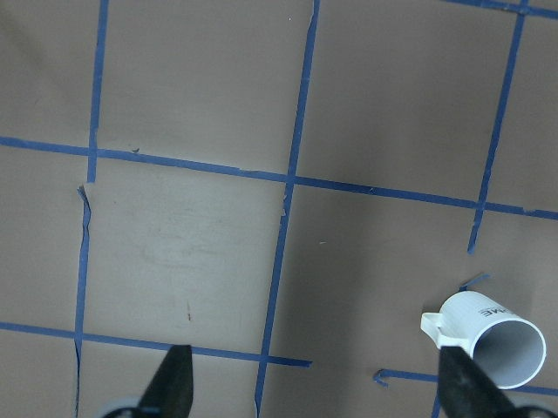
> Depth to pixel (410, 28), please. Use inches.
18.6 inches
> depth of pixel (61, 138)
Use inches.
19.0 inches
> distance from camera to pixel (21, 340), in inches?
20.4 inches
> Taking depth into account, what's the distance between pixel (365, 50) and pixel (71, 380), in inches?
22.0 inches
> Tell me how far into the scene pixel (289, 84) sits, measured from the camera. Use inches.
18.9 inches
